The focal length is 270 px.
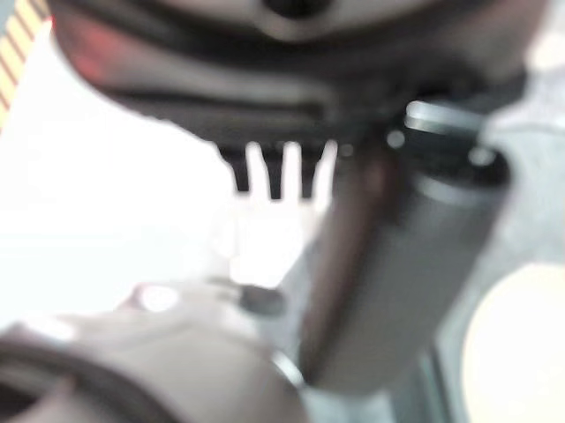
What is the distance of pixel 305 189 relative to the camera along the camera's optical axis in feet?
0.426

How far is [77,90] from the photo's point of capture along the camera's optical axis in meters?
0.530

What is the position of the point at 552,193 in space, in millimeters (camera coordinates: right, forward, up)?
(248, 251, 28)

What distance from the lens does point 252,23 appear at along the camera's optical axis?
0.130ft

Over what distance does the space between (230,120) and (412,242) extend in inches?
1.98

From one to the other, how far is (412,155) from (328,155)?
76 mm

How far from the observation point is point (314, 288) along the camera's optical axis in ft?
0.222

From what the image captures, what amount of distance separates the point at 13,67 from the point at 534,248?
2.939 feet

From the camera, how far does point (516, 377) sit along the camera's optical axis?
0.669 ft

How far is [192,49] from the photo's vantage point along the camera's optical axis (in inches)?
1.73

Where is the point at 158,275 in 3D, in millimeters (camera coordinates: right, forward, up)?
(-256, 501, -101)

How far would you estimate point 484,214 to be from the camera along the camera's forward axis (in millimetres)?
43

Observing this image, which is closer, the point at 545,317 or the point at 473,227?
the point at 473,227

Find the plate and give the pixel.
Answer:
[521, 344]

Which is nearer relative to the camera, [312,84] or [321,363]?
[312,84]

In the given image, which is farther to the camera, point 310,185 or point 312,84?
point 310,185

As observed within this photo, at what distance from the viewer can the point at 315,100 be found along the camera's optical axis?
53 millimetres

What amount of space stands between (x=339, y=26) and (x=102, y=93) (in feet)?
0.196
